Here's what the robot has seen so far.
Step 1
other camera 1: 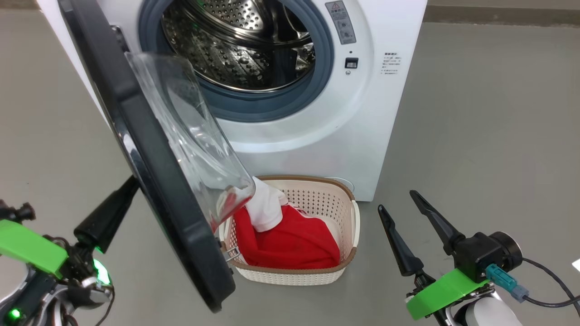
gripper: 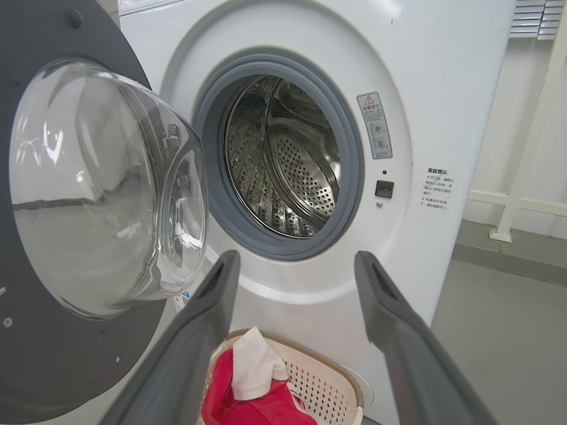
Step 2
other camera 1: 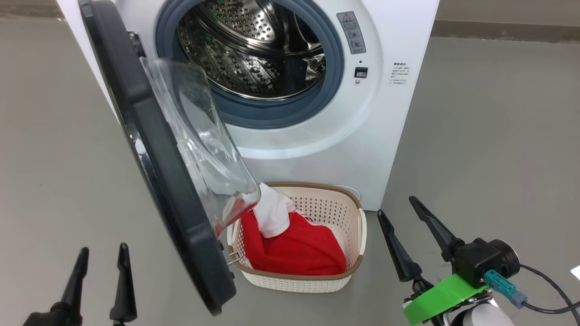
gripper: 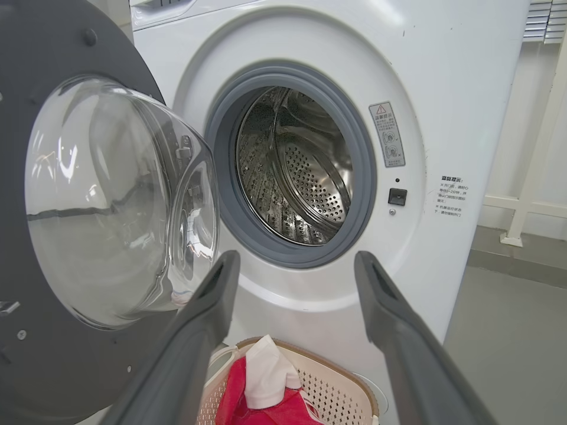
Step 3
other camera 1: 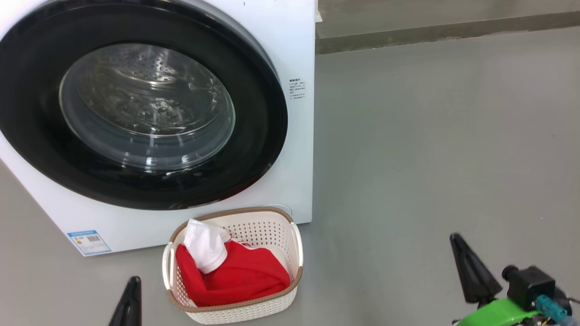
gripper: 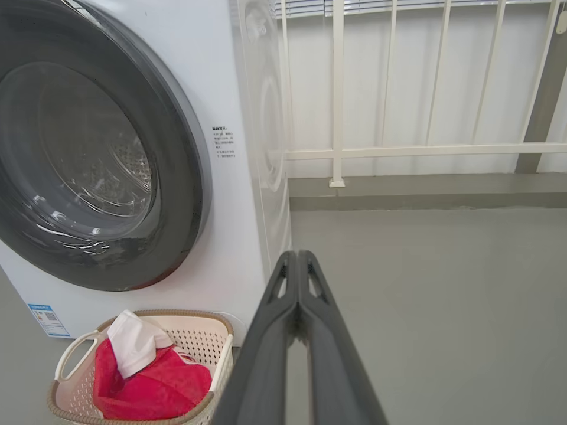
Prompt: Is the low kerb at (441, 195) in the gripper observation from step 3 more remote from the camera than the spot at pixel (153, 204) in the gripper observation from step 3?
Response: Yes.

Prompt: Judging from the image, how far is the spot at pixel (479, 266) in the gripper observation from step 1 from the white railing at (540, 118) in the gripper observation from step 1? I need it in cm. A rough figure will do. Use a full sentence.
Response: The direct distance between the spot at pixel (479, 266) in the gripper observation from step 1 and the white railing at (540, 118) in the gripper observation from step 1 works out to 54 centimetres.

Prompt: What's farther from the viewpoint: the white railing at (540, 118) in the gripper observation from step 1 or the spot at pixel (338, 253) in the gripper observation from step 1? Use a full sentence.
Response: For the white railing at (540, 118) in the gripper observation from step 1 versus the spot at pixel (338, 253) in the gripper observation from step 1, the deeper object is the white railing at (540, 118) in the gripper observation from step 1.

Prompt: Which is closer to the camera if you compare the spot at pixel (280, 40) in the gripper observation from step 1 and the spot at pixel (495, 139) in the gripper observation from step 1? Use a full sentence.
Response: Weighing the spot at pixel (280, 40) in the gripper observation from step 1 against the spot at pixel (495, 139) in the gripper observation from step 1 for camera distance, the nearer is the spot at pixel (280, 40) in the gripper observation from step 1.

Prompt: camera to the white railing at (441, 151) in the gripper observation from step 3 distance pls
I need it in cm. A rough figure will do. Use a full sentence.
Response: The white railing at (441, 151) in the gripper observation from step 3 lies at roughly 128 centimetres from the camera.

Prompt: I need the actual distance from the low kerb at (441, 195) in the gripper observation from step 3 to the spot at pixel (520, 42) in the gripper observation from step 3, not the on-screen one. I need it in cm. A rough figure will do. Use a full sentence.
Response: A straight line from the low kerb at (441, 195) in the gripper observation from step 3 to the spot at pixel (520, 42) in the gripper observation from step 3 would be 68 centimetres long.

